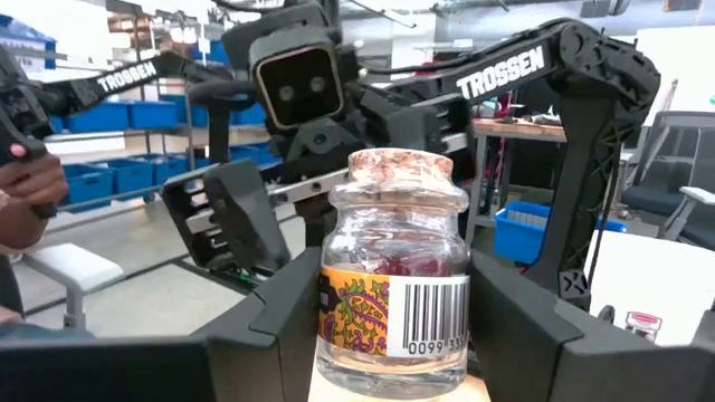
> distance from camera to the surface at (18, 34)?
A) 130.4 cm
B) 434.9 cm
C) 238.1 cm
C
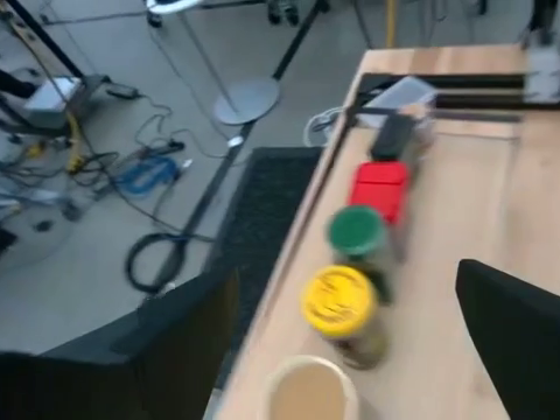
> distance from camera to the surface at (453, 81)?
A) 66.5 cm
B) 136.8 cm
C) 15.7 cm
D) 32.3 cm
A
